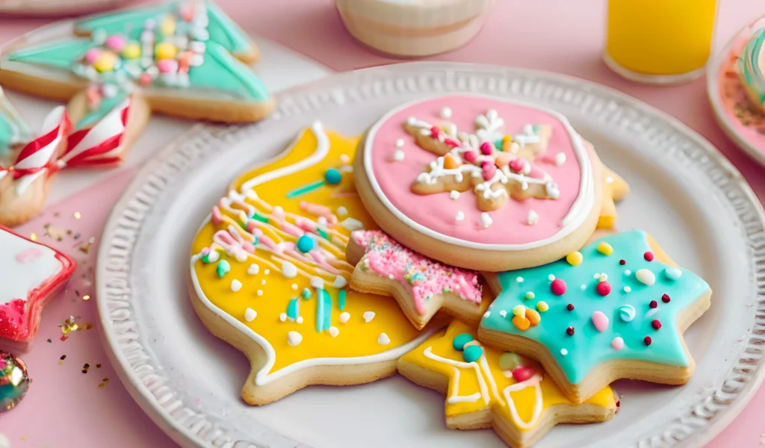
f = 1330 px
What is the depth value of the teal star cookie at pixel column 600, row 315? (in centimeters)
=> Around 44.8 cm.
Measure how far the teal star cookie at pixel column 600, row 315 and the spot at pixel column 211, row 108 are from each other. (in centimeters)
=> They're about 18.6 cm apart.
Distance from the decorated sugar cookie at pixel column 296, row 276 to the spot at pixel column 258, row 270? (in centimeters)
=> Around 1.4 cm, point to point.
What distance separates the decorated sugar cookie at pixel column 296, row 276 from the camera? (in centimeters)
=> About 47.5 cm.
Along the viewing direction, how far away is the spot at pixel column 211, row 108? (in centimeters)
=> Maybe 54.0 cm.
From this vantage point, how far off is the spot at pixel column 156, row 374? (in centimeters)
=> I'd estimate 45.7 cm.
